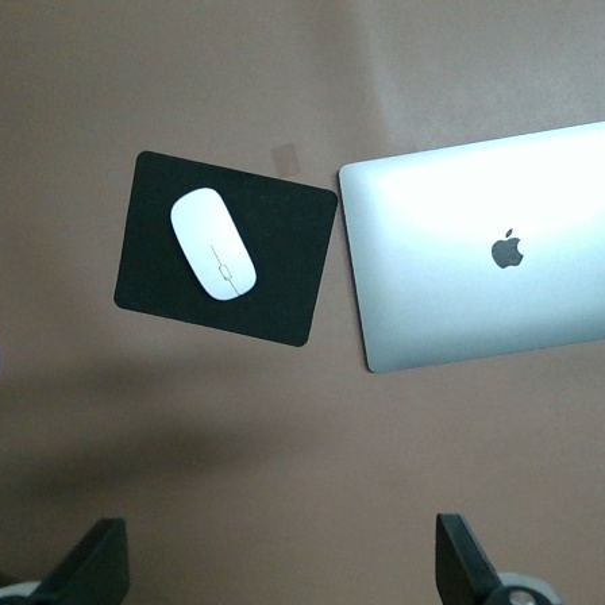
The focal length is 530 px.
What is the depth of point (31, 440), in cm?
57.4
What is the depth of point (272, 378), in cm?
55.2
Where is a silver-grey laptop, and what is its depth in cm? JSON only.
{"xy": [512, 243], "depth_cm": 51.3}
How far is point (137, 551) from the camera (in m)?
0.590
